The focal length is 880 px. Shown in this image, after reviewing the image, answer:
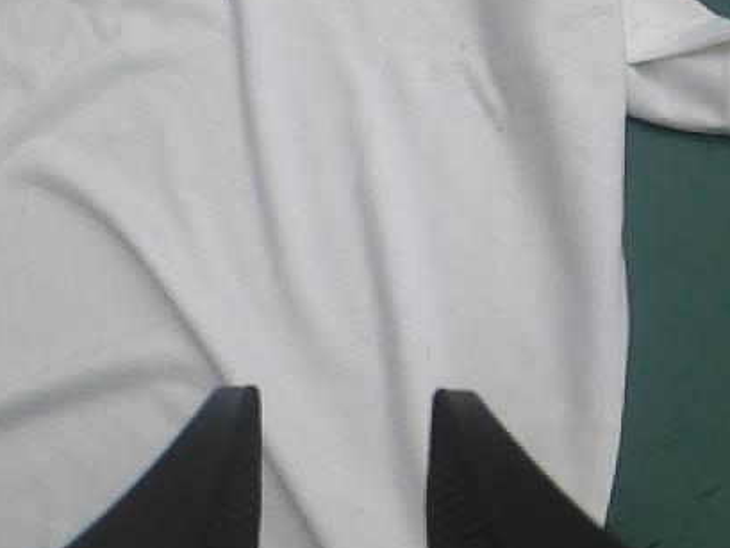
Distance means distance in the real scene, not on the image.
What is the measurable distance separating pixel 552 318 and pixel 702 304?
6.7 centimetres

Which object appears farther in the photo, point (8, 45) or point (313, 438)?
point (8, 45)

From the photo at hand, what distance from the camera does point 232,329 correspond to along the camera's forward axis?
432 millimetres

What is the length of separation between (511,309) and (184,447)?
0.316m

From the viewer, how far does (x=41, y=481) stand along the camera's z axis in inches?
17.06

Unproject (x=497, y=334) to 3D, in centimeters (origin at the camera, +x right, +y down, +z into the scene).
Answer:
(5.9, 2.7, 40.0)

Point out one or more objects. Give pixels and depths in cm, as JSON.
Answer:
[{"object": "sleeve", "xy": [702, 66], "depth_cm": 42.8}, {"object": "T-shirt", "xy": [298, 154], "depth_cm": 45.8}]

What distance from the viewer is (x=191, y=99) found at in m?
0.484

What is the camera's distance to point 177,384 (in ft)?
1.417

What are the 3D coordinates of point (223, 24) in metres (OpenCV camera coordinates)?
(-0.081, -0.144, 0.497)

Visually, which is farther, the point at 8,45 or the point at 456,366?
the point at 8,45

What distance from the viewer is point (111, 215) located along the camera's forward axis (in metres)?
0.468

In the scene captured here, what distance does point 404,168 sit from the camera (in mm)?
443

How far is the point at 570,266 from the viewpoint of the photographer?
0.404 metres

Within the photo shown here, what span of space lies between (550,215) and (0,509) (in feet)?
0.991

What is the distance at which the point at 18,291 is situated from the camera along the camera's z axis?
47.0 cm
